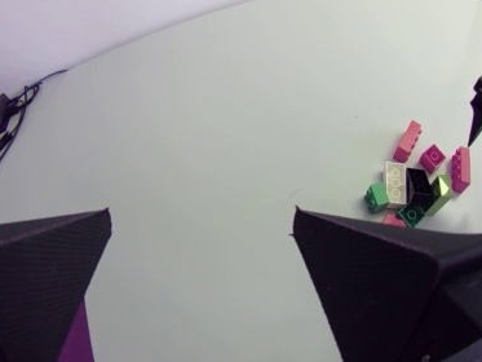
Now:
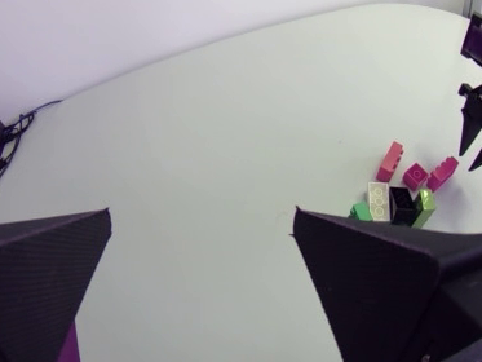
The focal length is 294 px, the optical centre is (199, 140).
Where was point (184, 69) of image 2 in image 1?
[193, 36]
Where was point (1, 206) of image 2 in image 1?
[7, 183]
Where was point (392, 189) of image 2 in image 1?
[409, 170]
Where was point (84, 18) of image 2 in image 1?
out of view
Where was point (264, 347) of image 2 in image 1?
[275, 331]
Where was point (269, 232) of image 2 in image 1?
[282, 210]
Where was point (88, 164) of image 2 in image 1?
[95, 137]
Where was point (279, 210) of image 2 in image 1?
[293, 187]
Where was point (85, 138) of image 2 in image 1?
[92, 110]
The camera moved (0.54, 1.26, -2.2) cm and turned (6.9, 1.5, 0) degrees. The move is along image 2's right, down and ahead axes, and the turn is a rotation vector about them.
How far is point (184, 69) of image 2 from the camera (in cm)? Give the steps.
Match in image 1: (193, 36)
Lens distortion: too large to triangulate
Depth by eye ≈ 74.6 cm
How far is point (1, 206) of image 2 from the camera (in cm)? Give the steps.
Match in image 1: (7, 183)
Lens distortion: too large to triangulate
Depth by eye ≈ 57.0 cm
